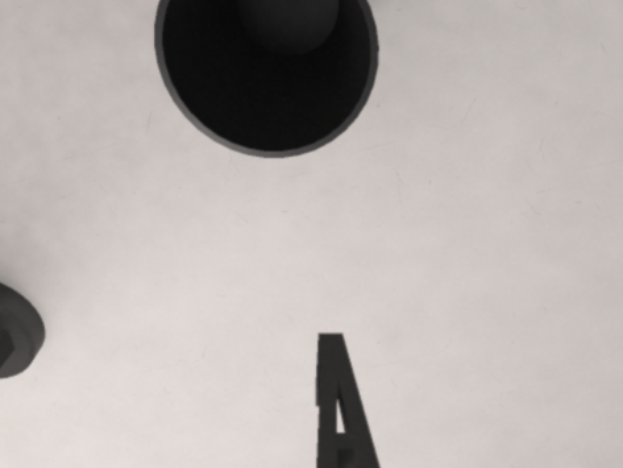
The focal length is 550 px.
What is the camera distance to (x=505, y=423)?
1.538 feet

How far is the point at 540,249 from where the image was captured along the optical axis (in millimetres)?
369

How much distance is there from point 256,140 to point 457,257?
0.646 feet

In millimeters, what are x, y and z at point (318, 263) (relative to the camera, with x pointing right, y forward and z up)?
(5, 383, -20)

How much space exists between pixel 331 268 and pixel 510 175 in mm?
134

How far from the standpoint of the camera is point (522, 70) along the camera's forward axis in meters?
0.30

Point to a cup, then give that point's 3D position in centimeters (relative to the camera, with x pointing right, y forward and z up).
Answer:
[268,67], at (-2.2, 28.6, 8.6)

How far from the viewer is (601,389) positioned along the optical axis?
1.447 feet

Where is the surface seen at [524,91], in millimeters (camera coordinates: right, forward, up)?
(122, 310, 81)

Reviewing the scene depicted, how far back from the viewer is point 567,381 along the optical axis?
0.44 meters

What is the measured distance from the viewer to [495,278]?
384 mm

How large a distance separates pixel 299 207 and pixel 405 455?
275mm

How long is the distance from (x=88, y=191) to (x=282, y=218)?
125 millimetres

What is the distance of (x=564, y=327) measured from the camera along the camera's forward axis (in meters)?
0.41

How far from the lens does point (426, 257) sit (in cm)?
37.7
